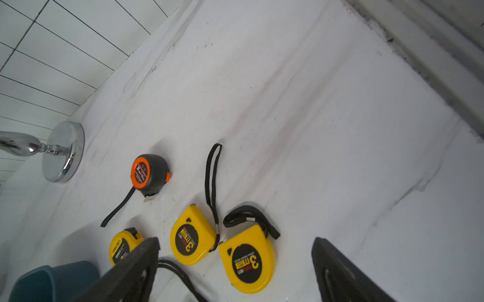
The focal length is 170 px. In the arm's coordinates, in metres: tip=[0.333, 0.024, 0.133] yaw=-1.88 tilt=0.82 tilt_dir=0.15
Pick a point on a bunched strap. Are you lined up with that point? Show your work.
Bunched strap: pixel (256, 213)
Where the gripper would land, going straight down: (279, 221)
Error right in the picture ≈ -0.025 m
Error up in the picture ≈ 0.008 m
Picture right, in the arm's axes = (cos(yaw), sin(yaw)) = (cos(-1.88), sin(-1.88)) = (-0.304, -0.953)
Picture up, in the arm's axes = (-sin(yaw), cos(yaw)) = (0.953, -0.304)
Move = error right * picture right + error up * picture up = -0.025 * (-0.304, -0.953) + 0.008 * (0.953, -0.304) = (0.015, 0.021) m
Target = tip + move = (0.333, 0.024) + (0.015, 0.021) = (0.348, 0.045) m
Distance to move = sqrt(0.015^2 + 0.021^2) = 0.026 m
Lined up (within 0.02 m)? 0.026 >= 0.02, so no
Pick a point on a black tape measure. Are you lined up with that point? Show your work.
Black tape measure: pixel (147, 171)
Where the gripper would land, going straight down: (279, 221)
Error right in the picture ≈ -0.182 m
Error up in the picture ≈ 0.060 m
Picture right, in the arm's axes = (cos(yaw), sin(yaw)) = (cos(-1.88), sin(-1.88)) = (-0.304, -0.953)
Picture up, in the arm's axes = (-sin(yaw), cos(yaw)) = (0.953, -0.304)
Move = error right * picture right + error up * picture up = -0.182 * (-0.304, -0.953) + 0.060 * (0.953, -0.304) = (0.113, 0.155) m
Target = tip + move = (0.333, 0.024) + (0.113, 0.155) = (0.446, 0.179) m
Distance to move = sqrt(0.113^2 + 0.155^2) = 0.192 m
Lined up (within 0.02 m)? 0.192 >= 0.02, so no
